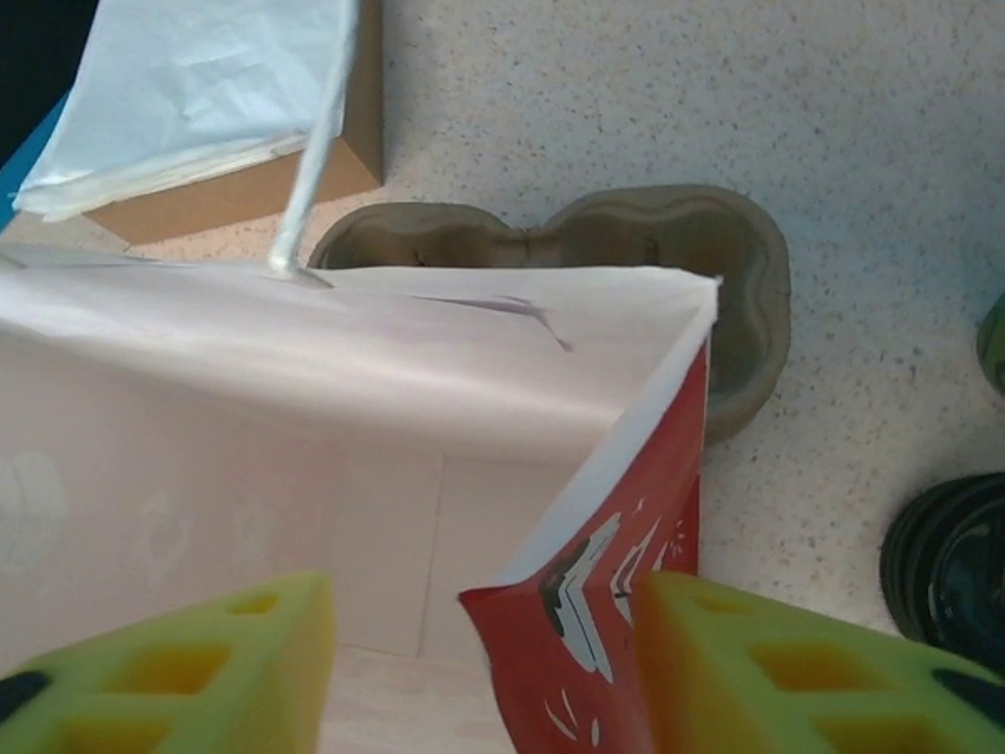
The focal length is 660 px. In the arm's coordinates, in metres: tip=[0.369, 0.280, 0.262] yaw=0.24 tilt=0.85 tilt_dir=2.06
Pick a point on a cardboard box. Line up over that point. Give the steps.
Cardboard box: at (253, 193)
Where the gripper would land: (622, 601)
Error right in the picture ≈ -0.214 m
Error up in the picture ≈ 0.253 m
Picture right, in the arm's axes = (cos(yaw), sin(yaw)) = (cos(0.24), sin(0.24)) = (0.971, 0.238)
Picture up, in the arm's axes = (-sin(yaw), cos(yaw)) = (-0.238, 0.971)
Move = error right × picture right + error up × picture up = -0.214 × (0.971, 0.238) + 0.253 × (-0.238, 0.971) = (-0.268, 0.195) m
New position = tip + move = (0.369, 0.280) + (-0.268, 0.195) = (0.101, 0.475) m
Length of the move = √((-0.268)² + 0.195²) = 0.331 m
Lined up before moving (within 0.02 m)? 0.331 ≥ 0.02, so no
